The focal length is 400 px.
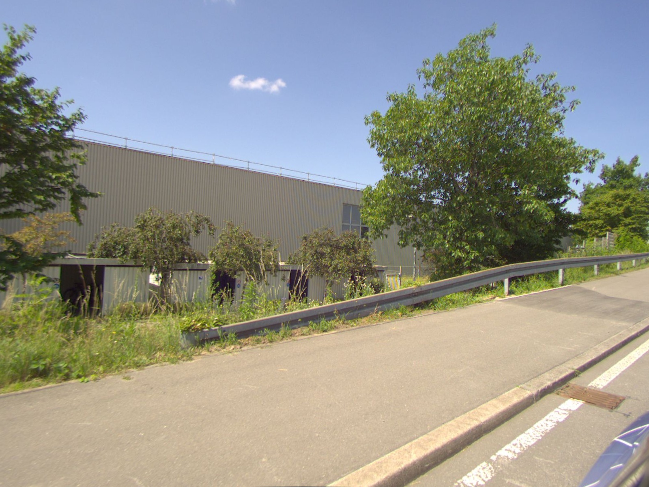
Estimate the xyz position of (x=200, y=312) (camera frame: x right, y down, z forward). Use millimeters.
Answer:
(-5879, 3141, 18749)

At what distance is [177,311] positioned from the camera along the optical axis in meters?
17.9

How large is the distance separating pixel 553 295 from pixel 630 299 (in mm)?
1702

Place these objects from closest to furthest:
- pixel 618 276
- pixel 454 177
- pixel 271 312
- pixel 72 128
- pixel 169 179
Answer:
pixel 72 128 < pixel 618 276 < pixel 454 177 < pixel 271 312 < pixel 169 179

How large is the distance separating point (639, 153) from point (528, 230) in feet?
120

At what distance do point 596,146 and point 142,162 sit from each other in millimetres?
24647

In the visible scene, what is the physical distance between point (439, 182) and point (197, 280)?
11.8 m

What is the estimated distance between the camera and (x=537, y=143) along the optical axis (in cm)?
1747

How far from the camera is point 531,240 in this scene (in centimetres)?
1896

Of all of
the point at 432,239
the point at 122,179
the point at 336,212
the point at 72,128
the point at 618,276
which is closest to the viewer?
the point at 72,128

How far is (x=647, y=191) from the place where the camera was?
45.2 m

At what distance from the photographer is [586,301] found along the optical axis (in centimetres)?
898

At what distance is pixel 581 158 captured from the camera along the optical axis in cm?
1572

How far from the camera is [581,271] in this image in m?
15.3

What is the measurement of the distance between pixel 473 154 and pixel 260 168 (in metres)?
19.3

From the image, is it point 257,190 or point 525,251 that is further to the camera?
point 257,190

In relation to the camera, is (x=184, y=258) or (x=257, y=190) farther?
(x=257, y=190)

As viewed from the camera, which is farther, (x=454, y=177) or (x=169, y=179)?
(x=169, y=179)

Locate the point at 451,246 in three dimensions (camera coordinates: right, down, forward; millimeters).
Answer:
(5235, 127, 17041)

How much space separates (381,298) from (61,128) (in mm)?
6205

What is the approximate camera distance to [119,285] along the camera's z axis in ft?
55.1

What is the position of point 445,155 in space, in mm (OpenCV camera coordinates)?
(4740, -3329, 16101)

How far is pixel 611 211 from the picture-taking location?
4076cm
